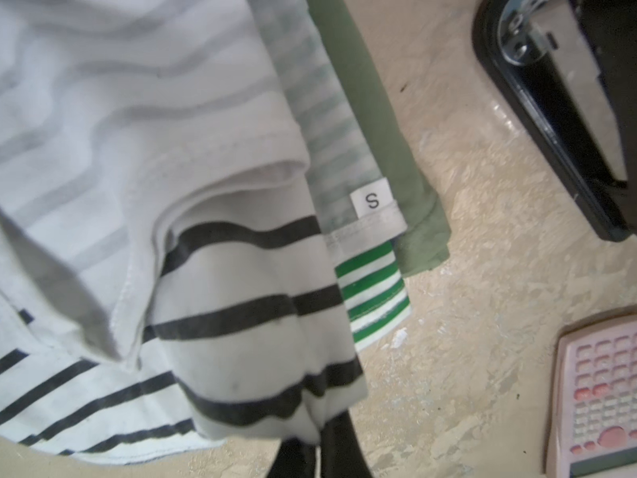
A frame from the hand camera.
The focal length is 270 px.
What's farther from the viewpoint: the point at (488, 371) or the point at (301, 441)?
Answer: The point at (488, 371) is the more distant one.
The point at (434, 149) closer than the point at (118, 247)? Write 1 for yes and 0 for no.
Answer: 0
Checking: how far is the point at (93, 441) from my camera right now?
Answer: It's about 12.1 cm away.
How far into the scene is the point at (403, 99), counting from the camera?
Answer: Depth: 13.5 cm.
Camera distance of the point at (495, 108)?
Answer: Roughly 13.9 cm.
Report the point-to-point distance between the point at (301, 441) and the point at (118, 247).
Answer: Approximately 7.4 cm.
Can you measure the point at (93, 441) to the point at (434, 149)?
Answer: 21.0 cm or so.
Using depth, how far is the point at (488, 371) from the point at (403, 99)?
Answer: Just about 18.6 cm.
